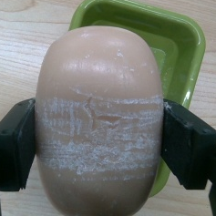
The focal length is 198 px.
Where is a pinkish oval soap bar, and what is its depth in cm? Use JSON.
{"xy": [98, 116], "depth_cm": 7.1}
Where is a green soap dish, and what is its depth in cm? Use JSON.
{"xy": [179, 47], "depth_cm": 14.4}
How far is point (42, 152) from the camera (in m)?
0.083
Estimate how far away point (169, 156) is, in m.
0.084
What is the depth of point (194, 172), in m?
0.072
